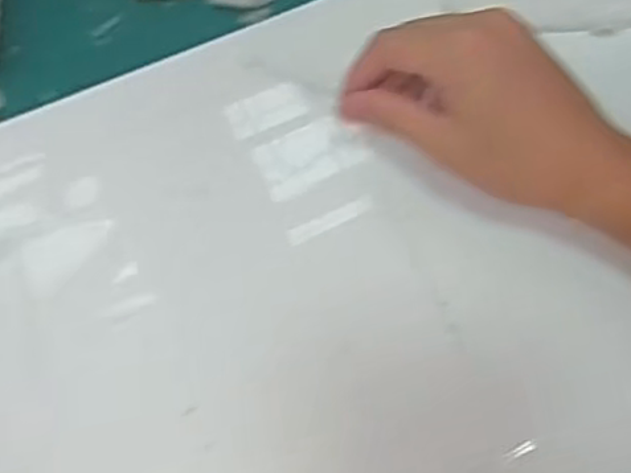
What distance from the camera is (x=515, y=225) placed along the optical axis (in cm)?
40.8

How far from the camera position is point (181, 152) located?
0.464m

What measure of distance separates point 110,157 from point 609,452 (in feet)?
0.925

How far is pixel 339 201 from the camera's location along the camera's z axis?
43.4 cm

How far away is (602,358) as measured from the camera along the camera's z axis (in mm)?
387

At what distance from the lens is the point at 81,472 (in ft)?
1.382

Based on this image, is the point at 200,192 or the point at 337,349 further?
the point at 200,192

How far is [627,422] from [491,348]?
0.069m

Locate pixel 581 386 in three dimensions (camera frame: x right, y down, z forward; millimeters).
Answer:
(121, 68, 387)

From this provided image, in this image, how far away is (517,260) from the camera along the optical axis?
0.401m

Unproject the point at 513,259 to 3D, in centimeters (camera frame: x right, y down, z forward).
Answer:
(9.4, 1.1, 40.2)

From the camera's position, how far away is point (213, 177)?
1.489ft

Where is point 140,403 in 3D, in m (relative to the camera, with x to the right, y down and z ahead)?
(-0.071, 0.071, 0.426)

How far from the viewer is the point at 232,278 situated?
1.428ft

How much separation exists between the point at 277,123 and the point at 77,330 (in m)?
0.131

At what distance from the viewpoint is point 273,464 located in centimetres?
40.4

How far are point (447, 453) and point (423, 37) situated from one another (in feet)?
0.594

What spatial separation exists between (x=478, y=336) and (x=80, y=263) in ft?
0.632

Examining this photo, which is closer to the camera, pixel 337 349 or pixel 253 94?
pixel 337 349

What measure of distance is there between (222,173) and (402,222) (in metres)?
0.095
